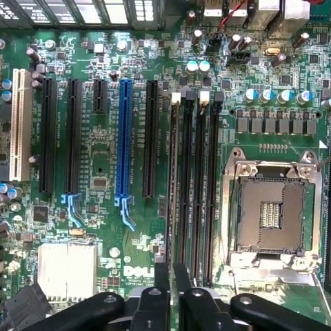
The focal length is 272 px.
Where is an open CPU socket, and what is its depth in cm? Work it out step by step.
Pixel: (270, 213)
Opposite edges: (269, 277), (274, 161)
Size in pixels = √((274 - 269)² + (277 - 161)²) = 116 px
Physical size ≈ 8.8 cm
Depth = focal length × physical size / size in pixels = 272 × 8.8 / 116 = 20.6 cm
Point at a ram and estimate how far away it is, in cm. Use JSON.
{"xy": [173, 194], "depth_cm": 21.4}
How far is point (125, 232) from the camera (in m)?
0.22
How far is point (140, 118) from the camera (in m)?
0.22
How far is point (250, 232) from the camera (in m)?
0.21
